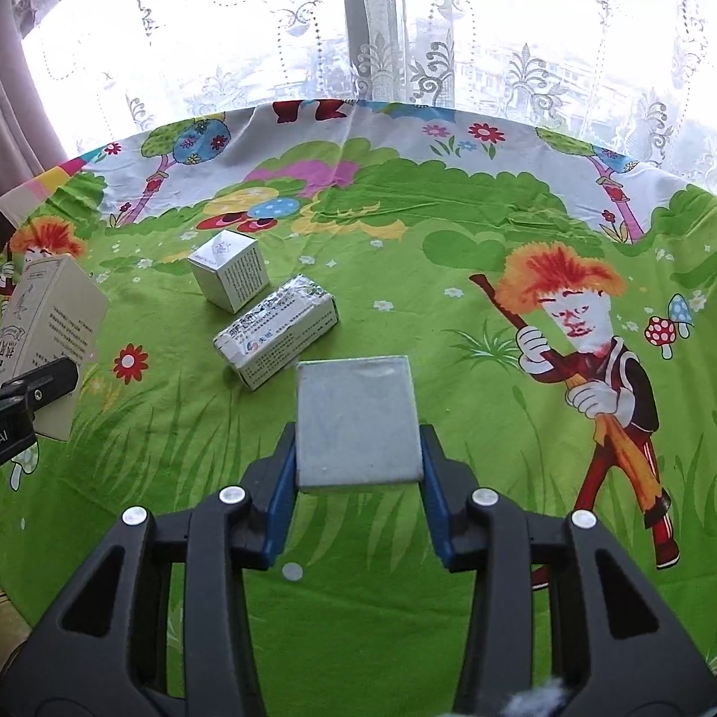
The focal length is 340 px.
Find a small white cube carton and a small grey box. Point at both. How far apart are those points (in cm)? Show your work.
Small white cube carton: at (228, 265), depth ≈ 20.8 cm
Small grey box: at (356, 407), depth ≈ 10.8 cm
Gap in the image plane ≈ 11.2 cm
Depth gap = 20.8 - 10.8 = 10.0 cm
Straight-line distance = √(gap in the image plane² + depth gap²) = √(11.2² + 10.0²) = 15.0 cm
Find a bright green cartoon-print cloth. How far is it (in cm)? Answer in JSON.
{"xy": [411, 212], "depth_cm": 29.1}
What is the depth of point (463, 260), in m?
0.25
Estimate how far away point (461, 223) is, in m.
0.28
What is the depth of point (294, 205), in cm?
31.8
